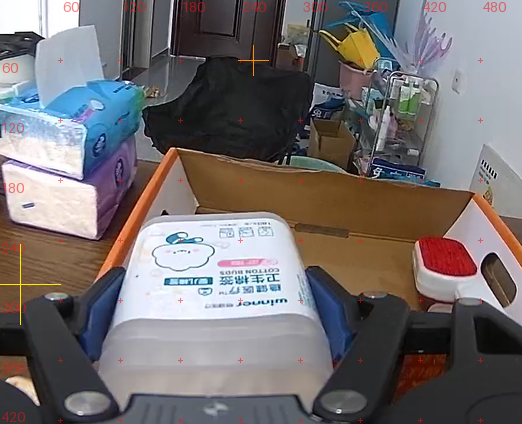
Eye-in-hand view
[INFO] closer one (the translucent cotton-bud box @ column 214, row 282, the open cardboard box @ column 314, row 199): the translucent cotton-bud box
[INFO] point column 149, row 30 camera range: 3.6m
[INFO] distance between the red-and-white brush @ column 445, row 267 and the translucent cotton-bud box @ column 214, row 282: 0.3m
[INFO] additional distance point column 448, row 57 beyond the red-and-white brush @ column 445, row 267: 1.4m
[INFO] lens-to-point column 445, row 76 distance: 1.8m
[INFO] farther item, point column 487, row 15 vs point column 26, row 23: point column 26, row 23
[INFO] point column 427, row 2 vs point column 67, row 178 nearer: point column 67, row 178
